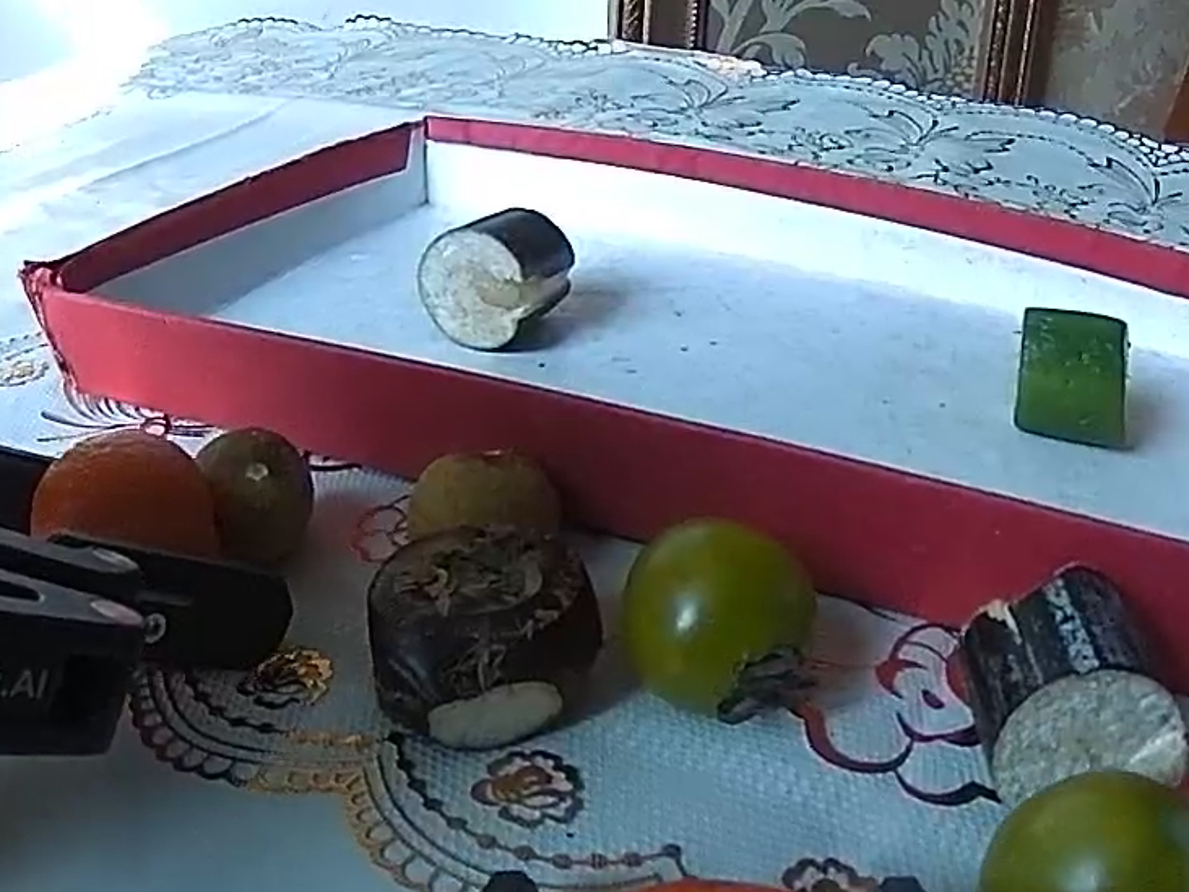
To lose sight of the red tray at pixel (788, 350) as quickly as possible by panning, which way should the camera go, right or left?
left
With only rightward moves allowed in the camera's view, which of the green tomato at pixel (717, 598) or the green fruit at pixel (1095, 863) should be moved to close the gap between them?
the green tomato
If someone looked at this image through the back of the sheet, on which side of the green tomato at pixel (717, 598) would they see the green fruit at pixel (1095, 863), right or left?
left
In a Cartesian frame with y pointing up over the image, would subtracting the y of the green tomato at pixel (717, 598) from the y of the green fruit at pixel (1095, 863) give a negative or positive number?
negative
